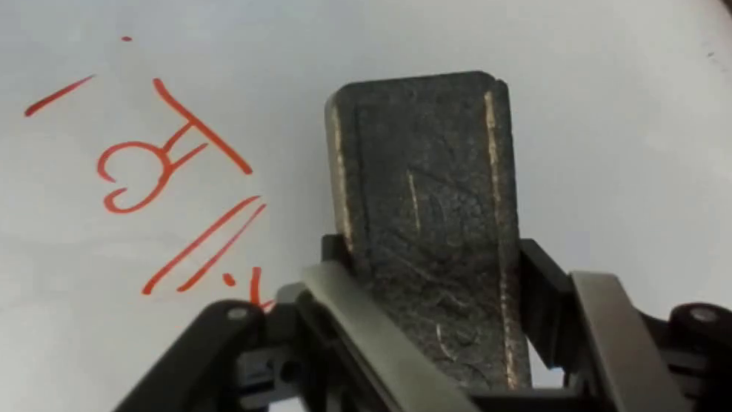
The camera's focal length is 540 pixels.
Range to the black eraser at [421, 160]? 6.2 inches
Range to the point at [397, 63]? 9.7 inches
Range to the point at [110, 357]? 7.6 inches
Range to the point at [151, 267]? 7.9 inches
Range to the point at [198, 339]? 4.0 inches
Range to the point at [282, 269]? 8.5 inches
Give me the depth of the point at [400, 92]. 6.2 inches
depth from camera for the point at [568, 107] 11.1 inches
